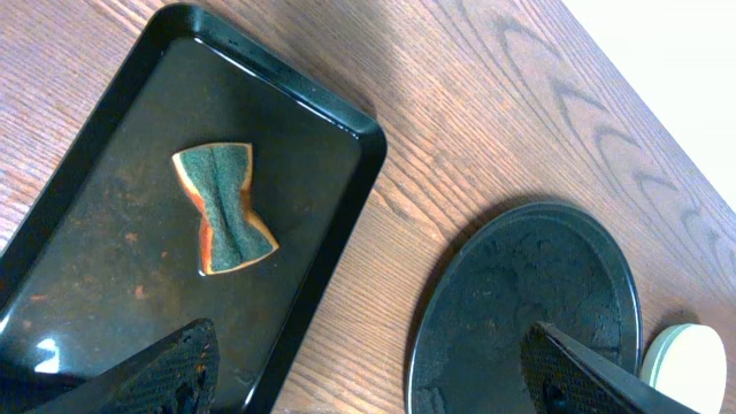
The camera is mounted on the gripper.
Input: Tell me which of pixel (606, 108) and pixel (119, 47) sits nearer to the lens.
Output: pixel (119, 47)
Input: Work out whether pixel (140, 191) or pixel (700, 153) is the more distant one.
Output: pixel (700, 153)
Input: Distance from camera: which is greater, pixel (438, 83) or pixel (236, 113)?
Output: pixel (438, 83)
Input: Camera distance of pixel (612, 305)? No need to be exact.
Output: 20 inches
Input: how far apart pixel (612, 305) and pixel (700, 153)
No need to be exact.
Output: 12 inches
